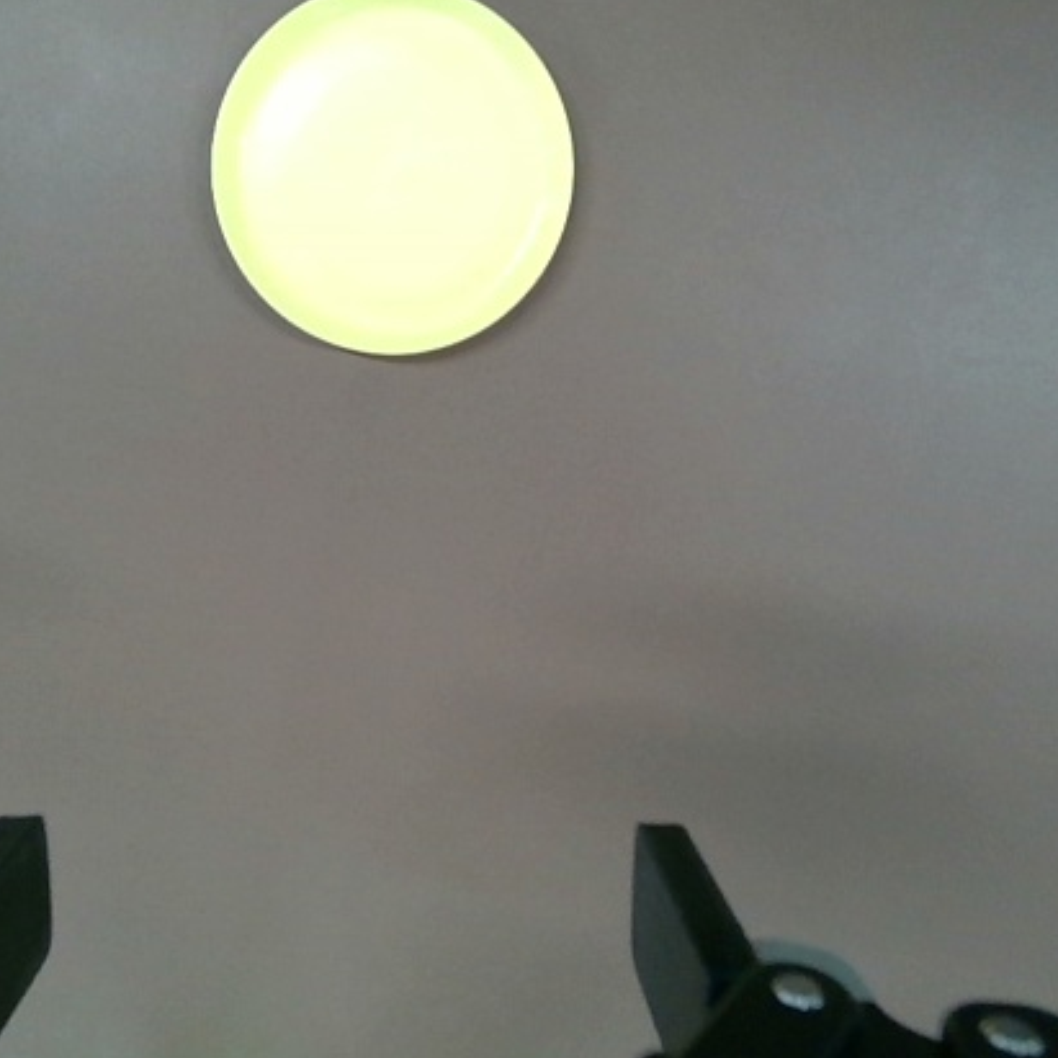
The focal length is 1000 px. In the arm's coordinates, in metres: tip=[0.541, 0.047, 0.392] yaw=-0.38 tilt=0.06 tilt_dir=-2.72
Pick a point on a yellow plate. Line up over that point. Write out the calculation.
Yellow plate: at (392, 145)
Going straight down, the gripper lands at: (419, 483)
Error right in the image ~ -0.012 m
Error up in the image ~ 0.178 m
Image right, in the arm's axes = (cos(yaw), sin(yaw)) = (cos(-0.38), sin(-0.38)) = (0.929, -0.371)
Image up, in the arm's axes = (-sin(yaw), cos(yaw)) = (0.371, 0.929)
Move = error right * image right + error up * image up = -0.012 * (0.929, -0.371) + 0.178 * (0.371, 0.929) = (0.055, 0.170) m
Goal = tip + move = (0.541, 0.047) + (0.055, 0.170) = (0.596, 0.217) m
Distance to move = sqrt(0.055**2 + 0.170**2) = 0.179 m
Lined up before the move (within 0.02 m)? 0.179 >= 0.02, so no
